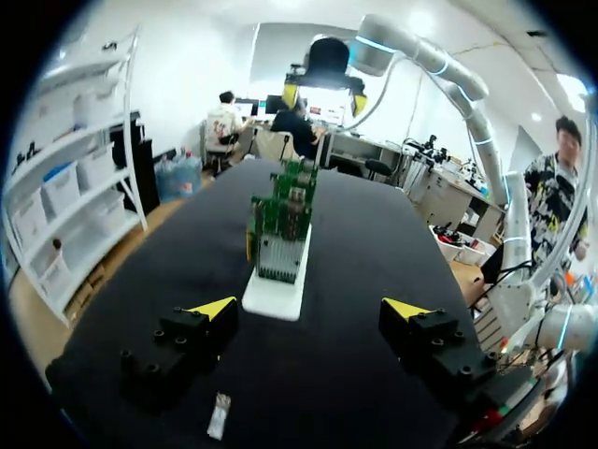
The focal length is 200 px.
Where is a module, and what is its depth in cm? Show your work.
Location: (281, 217)
Edge pixels: (252, 215), (310, 224)
Span in the image = sqrt((310 - 252)**2 + (224 - 215)**2) = 59 px
Actual span ~ 6.1 cm
Distance = focal length * actual span / span in the image = 200 * 6.1 / 59 = 20.7 cm
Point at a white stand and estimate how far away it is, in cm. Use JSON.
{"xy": [271, 298], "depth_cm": 26.3}
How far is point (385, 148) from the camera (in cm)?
234.6
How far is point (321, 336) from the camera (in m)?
0.230
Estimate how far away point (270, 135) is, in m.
1.672
